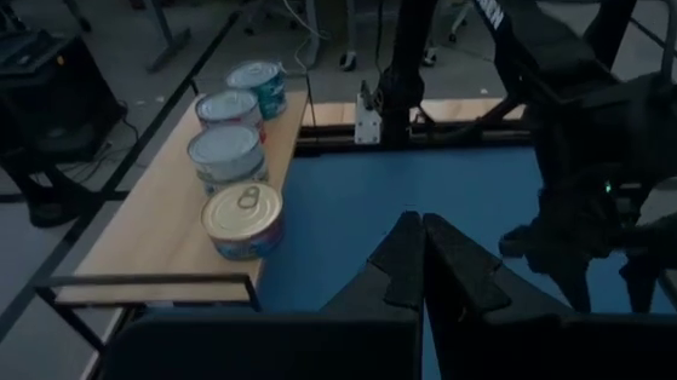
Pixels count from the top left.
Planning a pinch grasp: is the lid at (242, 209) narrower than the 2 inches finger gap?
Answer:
No
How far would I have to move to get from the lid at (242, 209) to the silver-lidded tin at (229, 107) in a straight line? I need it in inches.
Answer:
7.3 inches or so.
